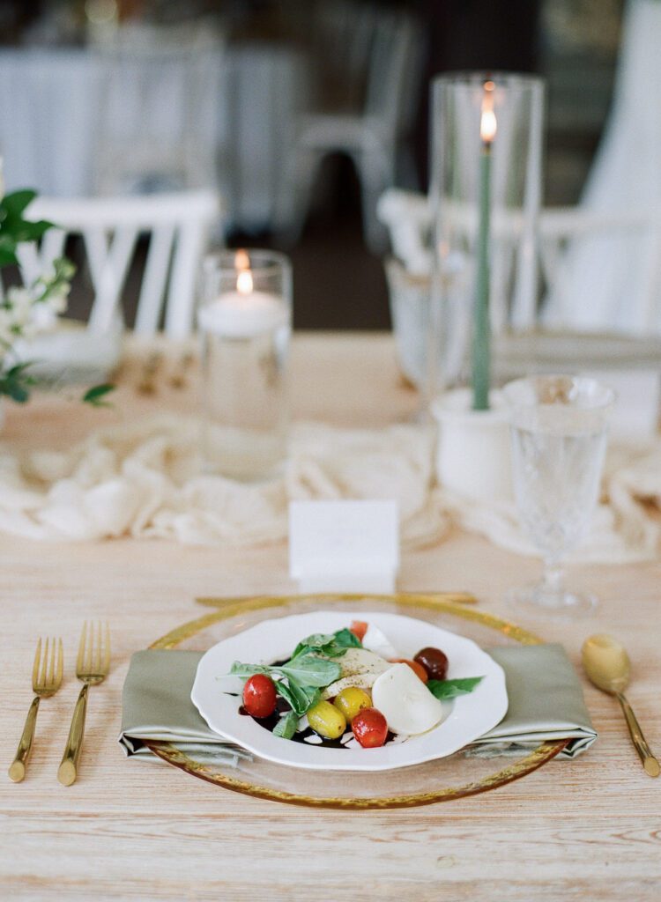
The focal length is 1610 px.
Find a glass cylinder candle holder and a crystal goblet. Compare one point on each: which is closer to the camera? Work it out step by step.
Glass cylinder candle holder: at (481, 222), depth ~ 157.8 cm
Crystal goblet: at (557, 473), depth ~ 139.7 cm
Depths: 139.7 < 157.8
Closer to the camera: crystal goblet
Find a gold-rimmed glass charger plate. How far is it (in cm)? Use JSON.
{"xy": [356, 785], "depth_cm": 114.8}
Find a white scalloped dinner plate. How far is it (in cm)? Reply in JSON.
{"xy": [321, 757], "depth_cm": 115.2}
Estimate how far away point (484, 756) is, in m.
1.176
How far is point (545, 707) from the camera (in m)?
1.215
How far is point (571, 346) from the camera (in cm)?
205.8
